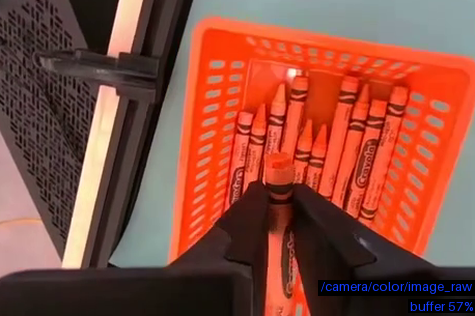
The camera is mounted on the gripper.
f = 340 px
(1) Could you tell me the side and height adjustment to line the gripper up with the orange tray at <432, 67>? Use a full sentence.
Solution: Centering the claw on the orange tray at <432, 67> means moving it 6.0 centimetres to the right and 3.8 centimetres up.
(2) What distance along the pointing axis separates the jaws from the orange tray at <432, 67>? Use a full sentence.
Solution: Depth-wise, along the approach, the orange tray at <432, 67> lies in front of the fingers by 3.3 centimetres.
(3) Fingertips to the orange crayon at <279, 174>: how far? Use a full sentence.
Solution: From the end effector fingertips to the orange crayon at <279, 174> it is 1.6 centimetres.
